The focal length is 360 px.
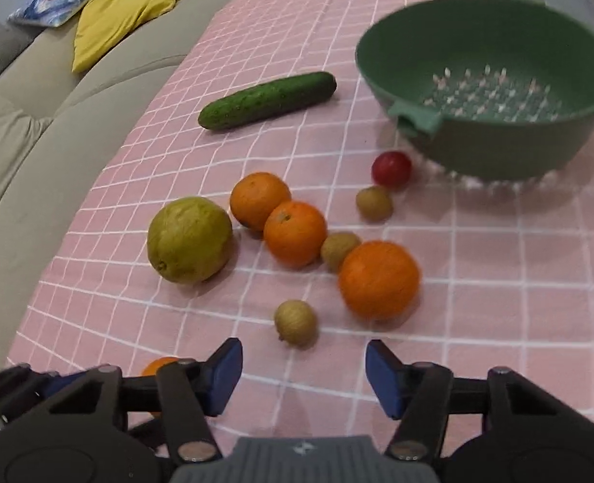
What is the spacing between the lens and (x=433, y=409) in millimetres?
69

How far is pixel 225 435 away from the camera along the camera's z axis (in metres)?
0.207

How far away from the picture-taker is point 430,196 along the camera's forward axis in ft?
0.807

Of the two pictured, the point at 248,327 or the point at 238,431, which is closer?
the point at 238,431

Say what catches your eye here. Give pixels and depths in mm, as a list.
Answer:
- larger orange (378,280): 186 mm
- small brown fruit (295,323): 210 mm

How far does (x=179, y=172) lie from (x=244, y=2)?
1.990 ft

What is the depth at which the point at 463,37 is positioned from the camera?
27.3 centimetres

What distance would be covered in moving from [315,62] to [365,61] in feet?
0.639

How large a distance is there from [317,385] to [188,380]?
133 mm

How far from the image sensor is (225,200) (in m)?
0.326

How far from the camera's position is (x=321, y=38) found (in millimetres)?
445

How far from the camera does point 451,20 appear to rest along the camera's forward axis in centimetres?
26.5

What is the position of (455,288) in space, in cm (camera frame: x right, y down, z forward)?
(9.6, 2.8, 20.4)

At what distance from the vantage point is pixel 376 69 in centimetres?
25.3

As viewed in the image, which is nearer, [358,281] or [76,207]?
[358,281]

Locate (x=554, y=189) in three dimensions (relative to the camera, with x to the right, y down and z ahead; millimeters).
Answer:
(183, -40, 208)

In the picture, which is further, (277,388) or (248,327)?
(248,327)

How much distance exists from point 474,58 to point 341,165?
17.4 centimetres
